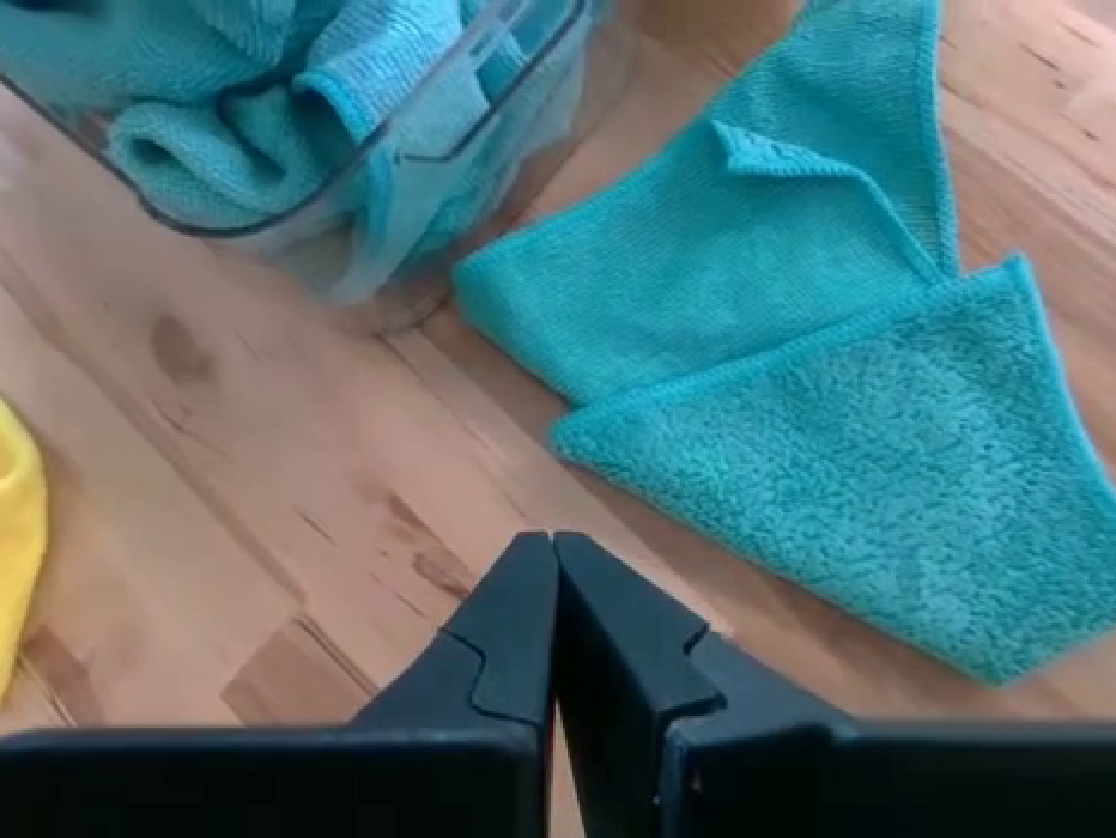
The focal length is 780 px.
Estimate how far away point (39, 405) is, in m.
0.288
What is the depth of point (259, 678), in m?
0.254
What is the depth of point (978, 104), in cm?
25.0
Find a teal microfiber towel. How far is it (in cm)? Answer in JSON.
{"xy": [810, 379], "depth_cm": 22.9}
